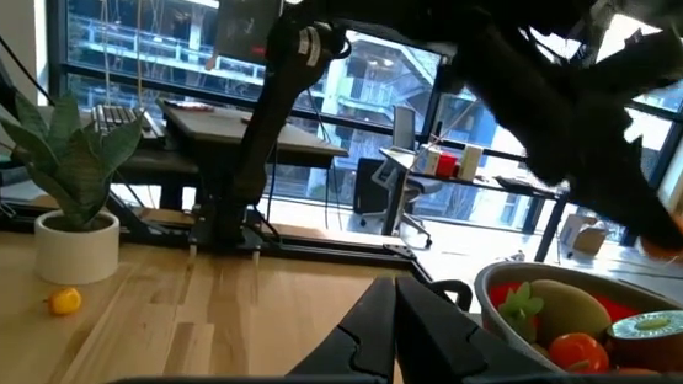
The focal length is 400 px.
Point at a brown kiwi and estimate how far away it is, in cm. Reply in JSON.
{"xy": [572, 313], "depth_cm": 26.5}
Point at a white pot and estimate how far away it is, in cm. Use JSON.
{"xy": [75, 254], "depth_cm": 51.9}
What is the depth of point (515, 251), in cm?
382.7
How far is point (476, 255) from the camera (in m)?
3.575
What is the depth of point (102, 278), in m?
0.555
